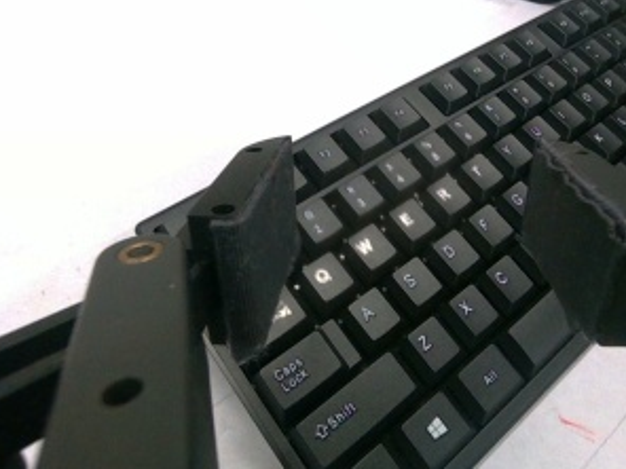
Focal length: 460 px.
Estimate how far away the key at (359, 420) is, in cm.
13.0
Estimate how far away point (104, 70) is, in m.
0.21
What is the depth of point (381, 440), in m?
0.14
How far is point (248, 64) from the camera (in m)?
0.22
